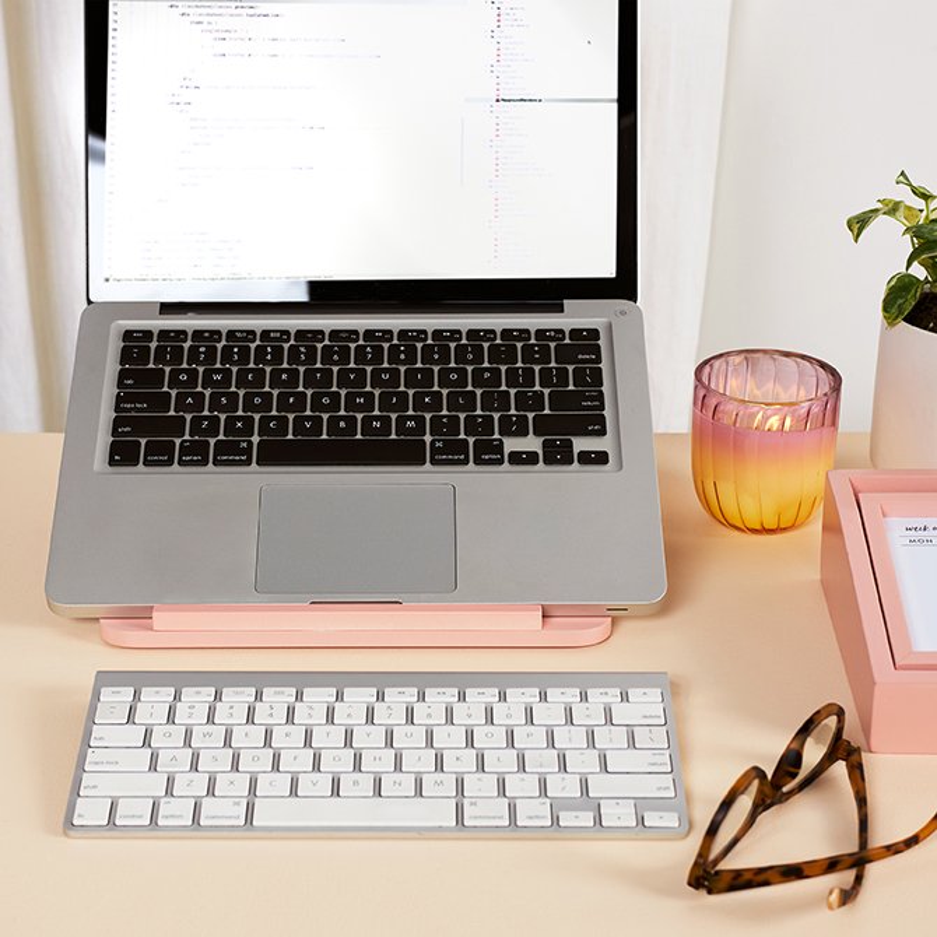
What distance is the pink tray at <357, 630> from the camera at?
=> around 109.5 centimeters
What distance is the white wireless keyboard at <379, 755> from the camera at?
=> around 99.3 centimeters
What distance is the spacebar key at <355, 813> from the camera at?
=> around 96.4 centimeters
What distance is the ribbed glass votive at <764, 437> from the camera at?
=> around 116.0 centimeters
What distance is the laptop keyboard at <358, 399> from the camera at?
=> around 115.9 centimeters
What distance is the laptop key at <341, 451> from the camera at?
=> around 114.4 centimeters
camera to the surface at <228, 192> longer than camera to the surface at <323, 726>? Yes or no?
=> yes
